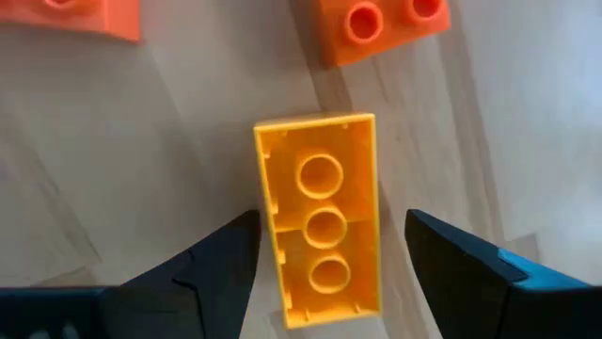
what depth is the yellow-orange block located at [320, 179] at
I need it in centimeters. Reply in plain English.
8.6 cm or so.

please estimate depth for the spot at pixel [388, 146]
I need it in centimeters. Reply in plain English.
The spot at pixel [388, 146] sits about 11.1 cm away.

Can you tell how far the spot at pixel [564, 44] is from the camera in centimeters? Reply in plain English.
Maybe 10.8 cm.

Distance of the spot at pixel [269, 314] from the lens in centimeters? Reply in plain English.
12.6 cm or so.

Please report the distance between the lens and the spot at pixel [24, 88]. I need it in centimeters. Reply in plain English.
Around 9.1 cm.

